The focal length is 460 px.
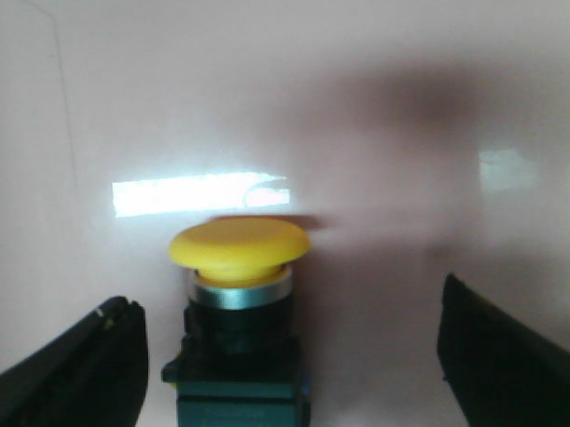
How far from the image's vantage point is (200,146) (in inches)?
5.99

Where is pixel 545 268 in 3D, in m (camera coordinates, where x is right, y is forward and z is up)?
(0.082, 0.149, -0.017)

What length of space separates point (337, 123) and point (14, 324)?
13.2 centimetres

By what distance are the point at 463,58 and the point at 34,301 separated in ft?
0.54

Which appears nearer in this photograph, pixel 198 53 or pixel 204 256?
pixel 204 256

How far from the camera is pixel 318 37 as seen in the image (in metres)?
0.15

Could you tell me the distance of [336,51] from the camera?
14.6cm

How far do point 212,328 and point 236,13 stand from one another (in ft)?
0.32

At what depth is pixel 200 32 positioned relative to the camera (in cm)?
14.8

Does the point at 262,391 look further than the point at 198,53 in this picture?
No

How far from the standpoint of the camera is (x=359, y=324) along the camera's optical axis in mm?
155

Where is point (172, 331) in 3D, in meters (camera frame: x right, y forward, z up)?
(-0.039, 0.160, -0.040)

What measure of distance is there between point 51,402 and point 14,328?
0.10 metres

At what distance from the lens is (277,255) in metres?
0.12

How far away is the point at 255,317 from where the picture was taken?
0.402ft

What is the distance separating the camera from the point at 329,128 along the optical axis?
14.9cm

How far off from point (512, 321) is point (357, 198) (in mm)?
65

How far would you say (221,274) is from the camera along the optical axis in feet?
0.40

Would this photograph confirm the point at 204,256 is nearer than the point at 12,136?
Yes

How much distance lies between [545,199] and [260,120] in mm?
93

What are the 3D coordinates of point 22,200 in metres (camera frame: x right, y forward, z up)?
(-0.090, 0.159, 0.004)
